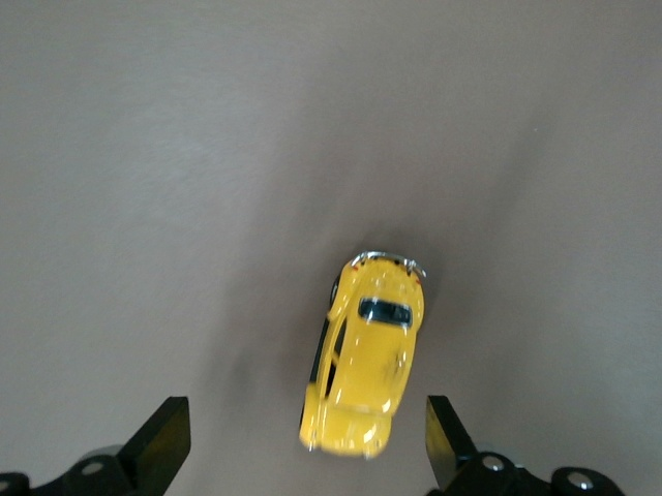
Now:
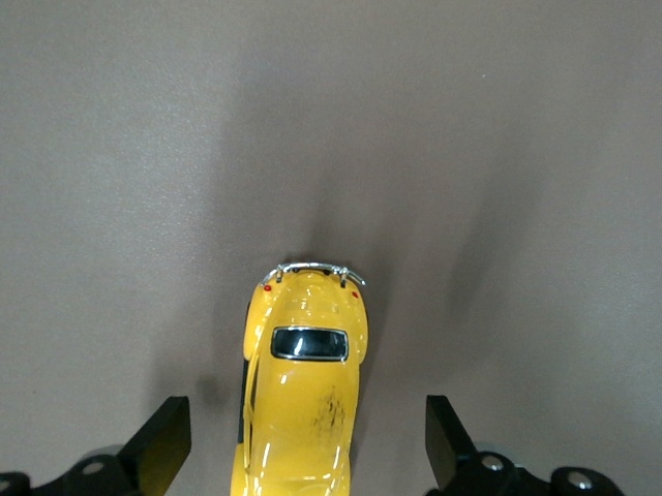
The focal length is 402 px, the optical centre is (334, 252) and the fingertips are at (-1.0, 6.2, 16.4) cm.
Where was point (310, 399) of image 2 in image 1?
[382, 351]
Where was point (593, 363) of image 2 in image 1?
[589, 364]
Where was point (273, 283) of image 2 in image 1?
[359, 265]
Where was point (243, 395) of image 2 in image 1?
[321, 347]
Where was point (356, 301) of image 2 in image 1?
[417, 286]
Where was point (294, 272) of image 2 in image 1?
[374, 259]
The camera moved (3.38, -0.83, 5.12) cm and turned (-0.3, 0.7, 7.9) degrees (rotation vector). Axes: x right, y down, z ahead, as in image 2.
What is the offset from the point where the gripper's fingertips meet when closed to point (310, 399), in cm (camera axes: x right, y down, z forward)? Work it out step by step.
Match in image 1: (382, 351)
Lens distortion: small
Corrected for the turn = (382, 351) rotated by (0.3, -0.7, -7.9) degrees = (390, 341)
Shift in x = 390 − 310 = 80 px
Pixels from centre = 390 − 334 = 56 px
Depth = (focal length × move right − pixels from centre × move ahead) / shift = (402 × 3.38 − 56 × 5.12) / 80 = (1358.76 − 286.72) / 80 = 1072.04 / 80 = 13.4 cm
Right of the camera = (x − centre x) × depth / focal length = (310 − 334) × 13.4 / 402 = -0.8 cm
Down from the camera = (y − centre y) × depth / focal length = (399 − 252) × 13.4 / 402 = 4.9 cm
Offset = (right, down, depth) − fingertips = (-0.8, 4.9, 13.4) − (-1.0, 6.2, 16.4) = (0.2, -1.3, -3.0) cm
Between the fingers? maybe
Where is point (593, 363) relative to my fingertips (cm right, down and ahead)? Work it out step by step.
Match in image 1: (589, 364)
Lens distortion: small
Corrected for the turn = (589, 364) rotated by (0.3, -0.7, -7.9) degrees = (595, 325)
Shift in y = 325 − 363 = -38 px
Pixels from centre = 325 − 252 = 73 px
Depth = (focal length × move down − pixels from centre × move ahead) / shift = (402 × (-0.83) − 73 × 5.12) / (-38) = (-333.66 − 373.76) / (-38) = -707.42 / (-38) = 18.6 cm
Right of the camera = (x − centre x) × depth / focal length = (593 − 334) × 18.6 / 402 = 12.0 cm
Down from the camera = (y − centre y) × depth / focal length = (363 − 252) × 18.6 / 402 = 5.1 cm
Offset = (right, down, depth) − fingertips = (12.0, 5.1, 18.6) − (-1.0, 6.2, 16.4) = (13.0, -1.1, 2.2) cm
Between the fingers? no
